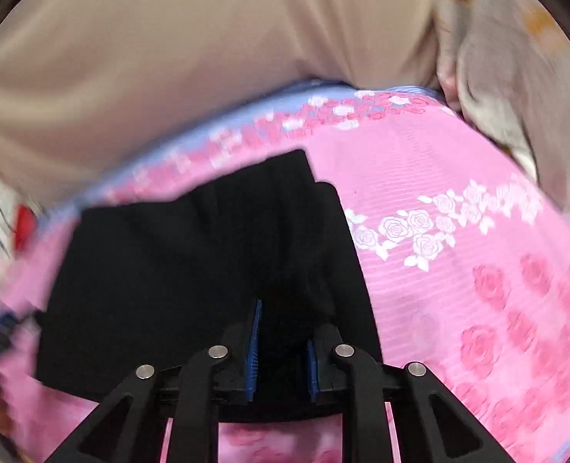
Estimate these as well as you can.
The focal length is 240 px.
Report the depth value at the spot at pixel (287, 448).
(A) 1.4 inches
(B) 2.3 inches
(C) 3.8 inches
C
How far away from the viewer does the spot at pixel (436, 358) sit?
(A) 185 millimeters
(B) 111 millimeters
B
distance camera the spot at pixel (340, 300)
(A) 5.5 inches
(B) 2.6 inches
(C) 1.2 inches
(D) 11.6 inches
A
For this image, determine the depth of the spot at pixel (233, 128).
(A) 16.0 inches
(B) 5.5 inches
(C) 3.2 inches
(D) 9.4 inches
A
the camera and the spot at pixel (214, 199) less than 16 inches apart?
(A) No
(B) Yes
B
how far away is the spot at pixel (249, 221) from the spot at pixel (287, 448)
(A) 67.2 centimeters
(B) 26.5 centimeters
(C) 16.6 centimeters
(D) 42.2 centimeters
C
